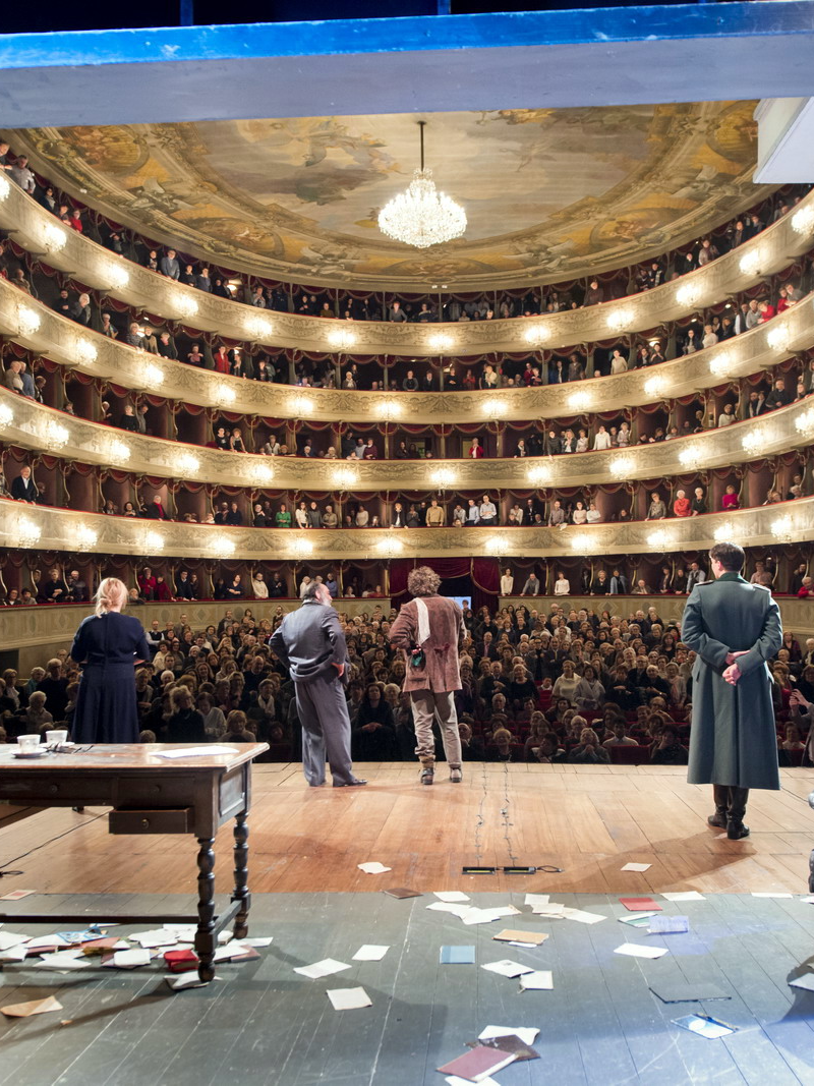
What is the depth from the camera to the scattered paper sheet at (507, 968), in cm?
390.5
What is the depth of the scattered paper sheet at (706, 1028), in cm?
335.7
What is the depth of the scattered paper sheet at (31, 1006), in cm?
359.2
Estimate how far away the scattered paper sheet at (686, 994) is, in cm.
365.6
